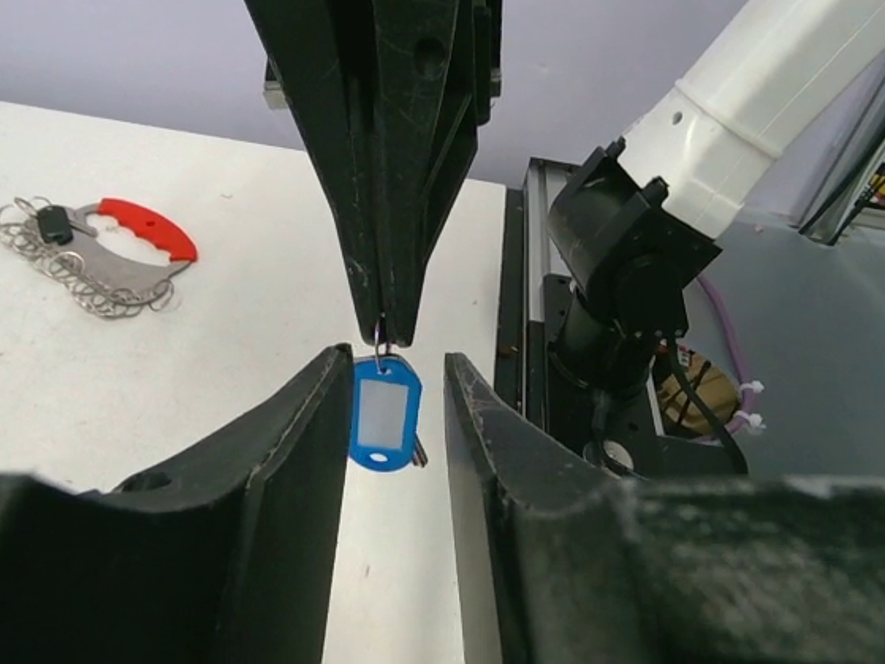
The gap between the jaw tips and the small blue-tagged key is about 1 inch.
